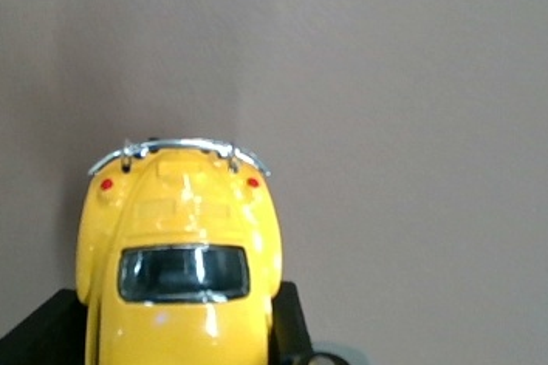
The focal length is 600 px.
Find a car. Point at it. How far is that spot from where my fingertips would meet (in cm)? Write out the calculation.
Where the fingertips would meet: at (176, 314), depth ≈ 16.4 cm
Car: at (178, 232), depth ≈ 12.7 cm
Ahead = object depth - fingertip depth = 12.7 - 16.4 = -3.7 cm
Right of the fingertips ≈ 0.3 cm
Down from the fingertips ≈ -3.1 cm
Straight-line distance = sqrt(ahead^2 + right^2 + down^2) = sqrt((-3.7)^2 + 0.3^2 + (-3.1)^2) = 4.8 cm
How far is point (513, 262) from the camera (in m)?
0.219
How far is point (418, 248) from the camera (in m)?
0.212
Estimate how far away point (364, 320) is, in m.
0.213
